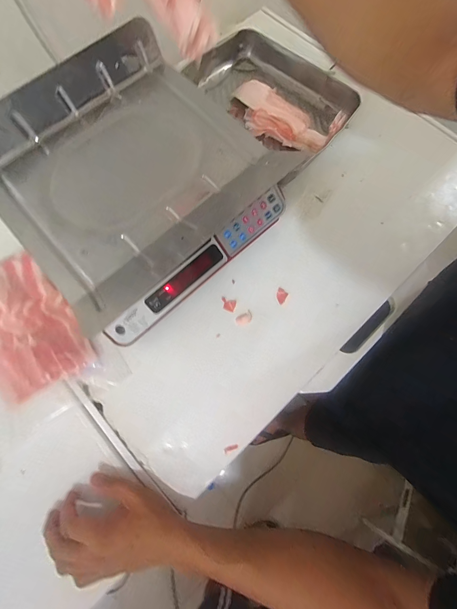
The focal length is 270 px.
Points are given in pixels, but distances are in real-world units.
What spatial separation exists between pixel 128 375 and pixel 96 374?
4.8cm

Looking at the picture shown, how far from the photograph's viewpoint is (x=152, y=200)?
0.384 metres

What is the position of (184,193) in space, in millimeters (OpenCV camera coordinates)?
(-62, -157, 389)

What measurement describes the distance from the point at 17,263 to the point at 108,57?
345mm

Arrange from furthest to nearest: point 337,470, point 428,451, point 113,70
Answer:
point 337,470, point 113,70, point 428,451

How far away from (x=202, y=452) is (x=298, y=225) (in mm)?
401

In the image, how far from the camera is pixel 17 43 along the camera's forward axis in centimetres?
44.7

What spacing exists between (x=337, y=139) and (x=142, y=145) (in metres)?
0.366

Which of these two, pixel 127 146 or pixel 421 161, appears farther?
pixel 421 161

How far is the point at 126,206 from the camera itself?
1.252 feet

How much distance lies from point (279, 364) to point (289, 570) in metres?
0.251

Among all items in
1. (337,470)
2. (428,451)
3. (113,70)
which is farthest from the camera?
(337,470)

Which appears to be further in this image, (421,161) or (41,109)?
(421,161)

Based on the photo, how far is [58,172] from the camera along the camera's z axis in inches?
15.42

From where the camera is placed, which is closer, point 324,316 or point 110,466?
point 110,466

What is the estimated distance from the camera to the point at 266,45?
0.553 m

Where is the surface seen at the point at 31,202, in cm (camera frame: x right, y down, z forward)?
(-26.9, -13.9, 37.5)

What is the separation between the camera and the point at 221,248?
424 millimetres

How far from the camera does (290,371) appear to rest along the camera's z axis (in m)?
0.440

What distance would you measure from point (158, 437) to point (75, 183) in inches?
15.14

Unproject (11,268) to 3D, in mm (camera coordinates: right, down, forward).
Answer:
(-349, -58, 442)

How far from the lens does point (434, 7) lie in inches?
9.91

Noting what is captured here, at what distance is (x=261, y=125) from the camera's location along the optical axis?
0.533 metres
